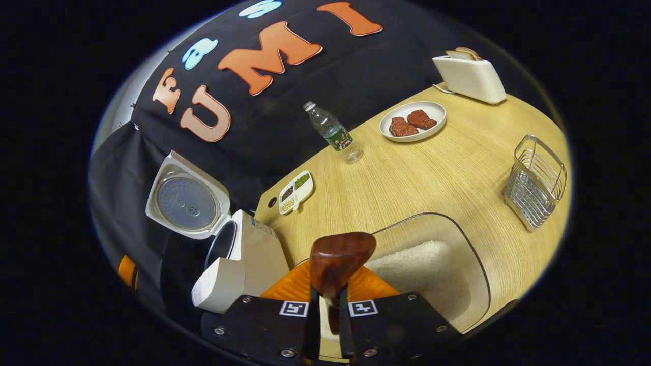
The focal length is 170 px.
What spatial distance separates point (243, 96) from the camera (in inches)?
20.10

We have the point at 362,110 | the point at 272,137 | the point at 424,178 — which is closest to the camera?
the point at 424,178

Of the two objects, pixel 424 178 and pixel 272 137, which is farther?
pixel 272 137

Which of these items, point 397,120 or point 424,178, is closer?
point 424,178

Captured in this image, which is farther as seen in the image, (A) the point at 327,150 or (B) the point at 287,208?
(A) the point at 327,150

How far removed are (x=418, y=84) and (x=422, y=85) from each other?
0.065ft

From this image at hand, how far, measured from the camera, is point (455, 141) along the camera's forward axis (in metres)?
0.26

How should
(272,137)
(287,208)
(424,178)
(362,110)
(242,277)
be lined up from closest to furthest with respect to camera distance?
(242,277)
(424,178)
(287,208)
(362,110)
(272,137)

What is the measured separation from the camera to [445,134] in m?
0.29

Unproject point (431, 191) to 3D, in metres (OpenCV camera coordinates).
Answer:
(0.184, 0.011, 0.247)

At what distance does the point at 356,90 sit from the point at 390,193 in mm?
491

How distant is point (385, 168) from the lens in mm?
364

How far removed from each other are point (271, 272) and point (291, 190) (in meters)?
0.37

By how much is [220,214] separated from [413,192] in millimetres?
469

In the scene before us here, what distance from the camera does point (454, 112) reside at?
0.30 m

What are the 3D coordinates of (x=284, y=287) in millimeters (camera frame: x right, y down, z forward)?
(-29, 77, 86)

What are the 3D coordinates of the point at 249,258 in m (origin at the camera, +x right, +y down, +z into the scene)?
(-0.136, 0.146, 0.238)

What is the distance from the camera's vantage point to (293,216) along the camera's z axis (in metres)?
0.49

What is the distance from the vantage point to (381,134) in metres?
0.47

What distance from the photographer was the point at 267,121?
61.3cm

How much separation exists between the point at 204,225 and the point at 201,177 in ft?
0.59

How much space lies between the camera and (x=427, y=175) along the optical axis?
0.888 feet

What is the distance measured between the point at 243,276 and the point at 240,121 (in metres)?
0.68
